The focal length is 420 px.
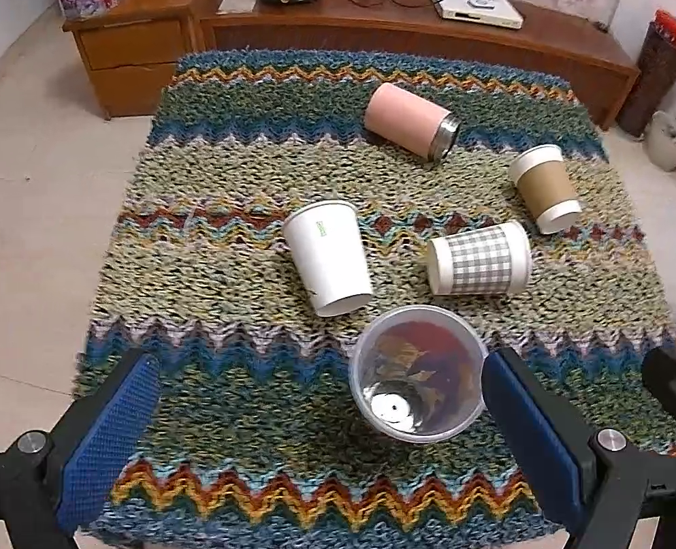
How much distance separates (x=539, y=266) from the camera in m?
0.42

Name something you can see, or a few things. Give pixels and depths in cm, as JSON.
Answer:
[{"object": "worktop", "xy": [246, 524], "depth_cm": 29.5}]

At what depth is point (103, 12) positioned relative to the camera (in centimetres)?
101.3

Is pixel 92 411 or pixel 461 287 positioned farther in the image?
pixel 461 287

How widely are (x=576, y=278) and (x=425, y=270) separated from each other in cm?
18.3

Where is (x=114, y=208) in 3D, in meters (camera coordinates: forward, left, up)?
(1.219, 0.729, 0.206)

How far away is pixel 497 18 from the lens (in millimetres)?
1217

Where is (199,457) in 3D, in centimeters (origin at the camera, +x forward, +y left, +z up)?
(31.9, 11.5, -15.8)

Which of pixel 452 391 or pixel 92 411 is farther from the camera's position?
pixel 452 391

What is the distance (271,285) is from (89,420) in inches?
12.54

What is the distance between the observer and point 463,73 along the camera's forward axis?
586 mm

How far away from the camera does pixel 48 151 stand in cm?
133.1

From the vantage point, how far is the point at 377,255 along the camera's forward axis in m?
0.42

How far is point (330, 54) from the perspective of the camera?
0.59m

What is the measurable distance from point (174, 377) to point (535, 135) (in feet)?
1.79

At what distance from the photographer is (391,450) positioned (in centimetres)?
33.1

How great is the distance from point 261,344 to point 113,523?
220 mm

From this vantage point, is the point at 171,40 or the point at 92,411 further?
the point at 171,40
